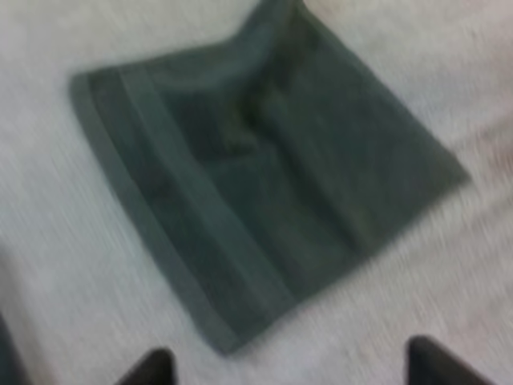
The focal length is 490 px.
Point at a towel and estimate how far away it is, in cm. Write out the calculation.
Position in the image: (264, 169)
Edges: (193, 49), (347, 272)
Span in pixels = √((347 − 193)² + (272 − 49)²) = 271 px
Physical span ≈ 22.7 cm
Depth = focal length × physical span / span in pixels = 490 × 22.7 / 271 = 41.0 cm
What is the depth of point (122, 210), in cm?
35.3
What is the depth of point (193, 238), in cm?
35.3
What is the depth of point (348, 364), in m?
0.34
